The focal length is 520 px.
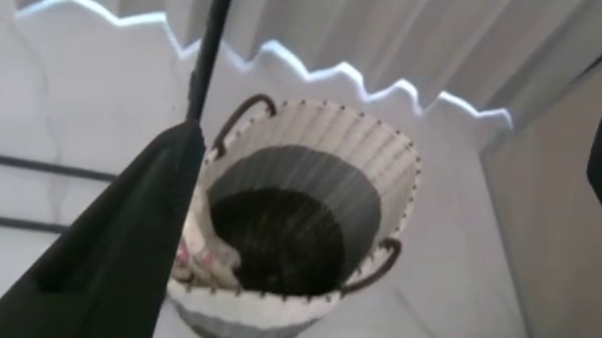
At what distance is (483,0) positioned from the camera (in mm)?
1379

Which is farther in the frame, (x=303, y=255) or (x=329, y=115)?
(x=303, y=255)

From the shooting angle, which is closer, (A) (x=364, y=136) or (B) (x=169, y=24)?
(A) (x=364, y=136)

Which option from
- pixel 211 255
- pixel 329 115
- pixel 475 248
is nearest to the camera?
pixel 211 255

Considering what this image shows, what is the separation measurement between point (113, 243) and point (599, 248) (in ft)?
4.385

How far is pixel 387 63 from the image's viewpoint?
1.586 m

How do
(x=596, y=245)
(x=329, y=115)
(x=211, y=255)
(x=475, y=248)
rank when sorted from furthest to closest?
(x=475, y=248), (x=596, y=245), (x=329, y=115), (x=211, y=255)

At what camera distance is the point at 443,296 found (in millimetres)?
1371

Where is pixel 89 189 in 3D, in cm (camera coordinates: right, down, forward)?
(-47.2, 4.3, 123.3)

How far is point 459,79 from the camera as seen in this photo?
166.9cm

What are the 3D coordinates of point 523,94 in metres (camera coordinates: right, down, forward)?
(0.771, -0.259, 1.711)

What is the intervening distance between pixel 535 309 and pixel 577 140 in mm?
477

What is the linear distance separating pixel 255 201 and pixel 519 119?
3.485 feet

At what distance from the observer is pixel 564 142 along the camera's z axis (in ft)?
4.578

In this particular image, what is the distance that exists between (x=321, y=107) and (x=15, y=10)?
935mm

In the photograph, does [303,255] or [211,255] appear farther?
[303,255]

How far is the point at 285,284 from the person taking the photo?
4.011 feet

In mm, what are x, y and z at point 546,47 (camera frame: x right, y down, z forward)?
(767, -380, 1530)

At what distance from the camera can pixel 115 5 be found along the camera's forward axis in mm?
1445

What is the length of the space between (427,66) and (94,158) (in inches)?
39.12

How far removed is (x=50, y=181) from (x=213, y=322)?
55.6 cm

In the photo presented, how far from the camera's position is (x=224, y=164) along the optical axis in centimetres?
93.7

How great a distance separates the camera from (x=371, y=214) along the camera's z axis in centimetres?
111.5
